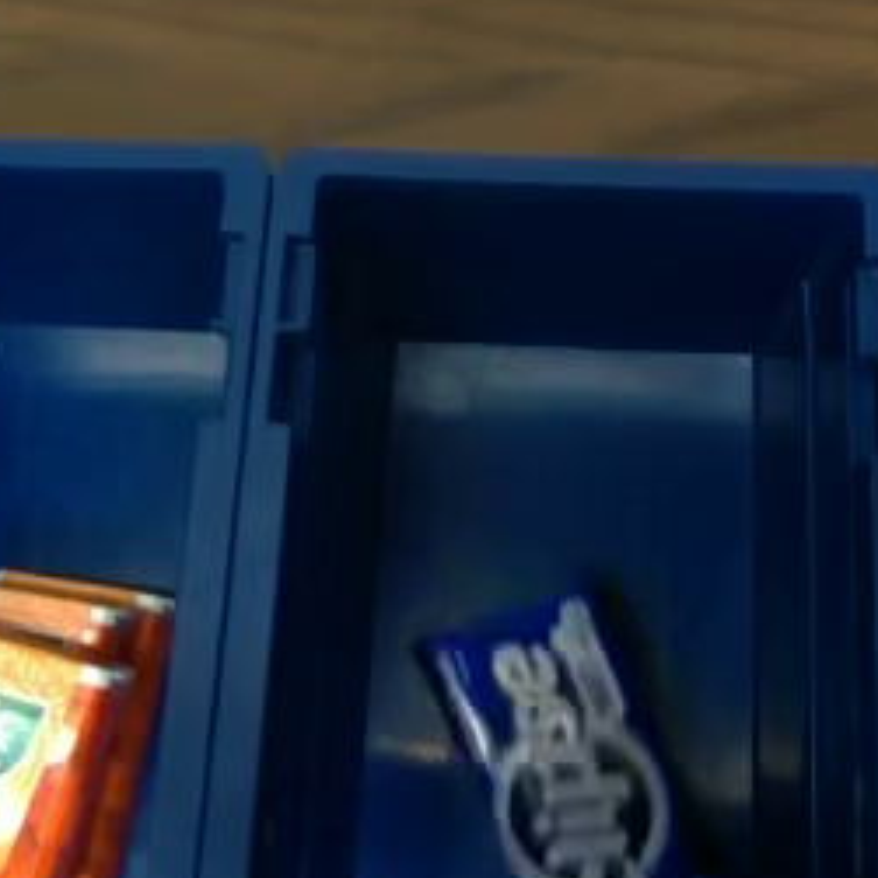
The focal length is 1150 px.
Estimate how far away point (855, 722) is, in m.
0.164
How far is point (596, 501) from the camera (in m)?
0.242
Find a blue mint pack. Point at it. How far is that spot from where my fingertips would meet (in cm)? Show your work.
Where the fingertips would meet: at (508, 748), depth ≈ 9.9 cm
Blue mint pack: at (554, 732), depth ≈ 20.7 cm
Ahead = object depth − fingertip depth = 20.7 − 9.9 = 10.8 cm
Right of the fingertips ≈ 0.9 cm
Down from the fingertips ≈ 3.0 cm
Distance = √(ahead² + right² + down²) = √(10.8² + 0.9² + 3.0²) = 11.2 cm
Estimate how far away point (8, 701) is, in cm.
19.4
